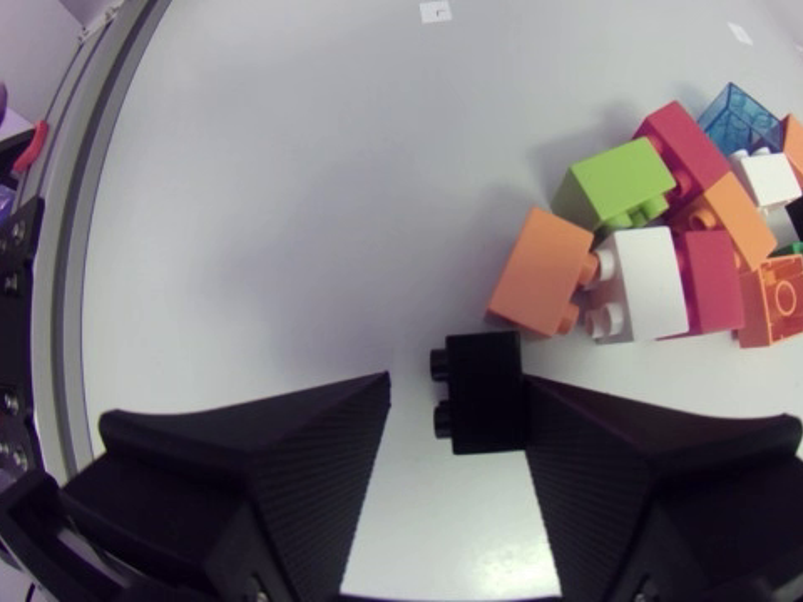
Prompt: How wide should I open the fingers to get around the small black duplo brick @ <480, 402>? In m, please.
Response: 0.020 meters

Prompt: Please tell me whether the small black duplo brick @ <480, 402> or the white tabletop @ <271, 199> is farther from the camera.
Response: the white tabletop

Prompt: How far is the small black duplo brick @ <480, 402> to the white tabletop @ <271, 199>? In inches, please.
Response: 4.5 inches

